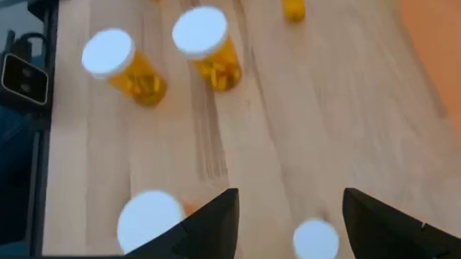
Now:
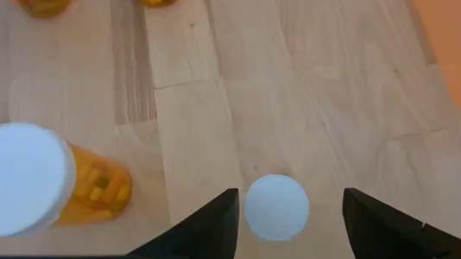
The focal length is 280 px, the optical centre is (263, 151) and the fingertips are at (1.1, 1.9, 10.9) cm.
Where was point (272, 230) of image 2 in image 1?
out of view
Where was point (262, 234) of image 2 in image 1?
out of view
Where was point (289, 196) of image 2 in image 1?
[324, 234]
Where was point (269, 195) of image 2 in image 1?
[310, 233]
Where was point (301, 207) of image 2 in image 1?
[332, 242]
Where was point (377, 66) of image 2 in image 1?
[396, 123]
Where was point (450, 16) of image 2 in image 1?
[458, 76]
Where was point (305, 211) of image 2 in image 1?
[334, 245]
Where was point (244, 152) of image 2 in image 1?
[293, 197]
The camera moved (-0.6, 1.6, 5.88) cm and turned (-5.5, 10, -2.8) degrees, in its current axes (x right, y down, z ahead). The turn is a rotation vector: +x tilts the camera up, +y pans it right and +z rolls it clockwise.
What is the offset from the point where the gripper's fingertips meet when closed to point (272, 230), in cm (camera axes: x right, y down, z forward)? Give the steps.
In image 1: out of view, so can't triangulate
Estimated depth ≈ 11.0 cm
Right of the camera = (x - centre x) × depth / focal length = (272 - 263) × 11.0 / 280 = 0.4 cm
Down from the camera = (y - centre y) × depth / focal length = (230 - 151) × 11.0 / 280 = 3.1 cm
From the fingertips = (right, down, depth) - fingertips = (0.4, 3.1, 11.0) - (1.1, 1.9, 10.9) = (-0.7, 1.2, 0.1) cm
Is that point where the fingertips would close? maybe
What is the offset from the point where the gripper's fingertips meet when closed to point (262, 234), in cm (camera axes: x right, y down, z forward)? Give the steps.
In image 1: out of view, so can't triangulate
Estimated depth ≈ 11.0 cm
Right of the camera = (x - centre x) × depth / focal length = (262 - 263) × 11.0 / 280 = 0.0 cm
Down from the camera = (y - centre y) × depth / focal length = (234 - 151) × 11.0 / 280 = 3.3 cm
From the fingertips = (right, down, depth) - fingertips = (0.0, 3.3, 11.0) - (1.1, 1.9, 10.9) = (-1.1, 1.4, 0.1) cm
Is that point where the fingertips would close? maybe
